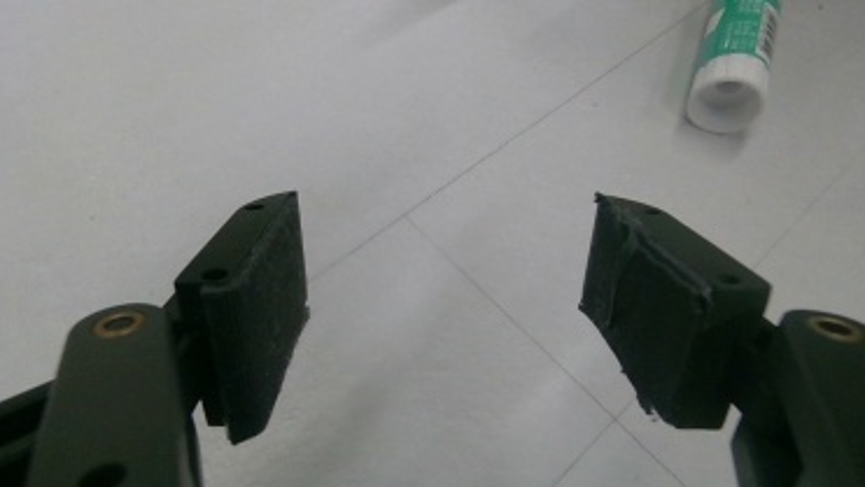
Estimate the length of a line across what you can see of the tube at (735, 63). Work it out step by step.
Physical size ≈ 2.7 cm
Endpoints: (697, 54), (769, 72)
Size in pixels = √((769 - 697)² + (72 - 54)²) = 74 px
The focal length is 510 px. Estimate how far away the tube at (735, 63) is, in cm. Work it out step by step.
Depth = focal length × physical size / size in pixels = 510 × 2.7 / 74 = 18.6 cm
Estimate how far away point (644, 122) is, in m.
0.200
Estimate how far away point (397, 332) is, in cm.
15.6
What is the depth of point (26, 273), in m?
0.161
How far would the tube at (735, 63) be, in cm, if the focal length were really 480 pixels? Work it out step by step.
Depth = focal length × physical size / size in pixels = 480 × 2.7 / 74 = 17.5 cm
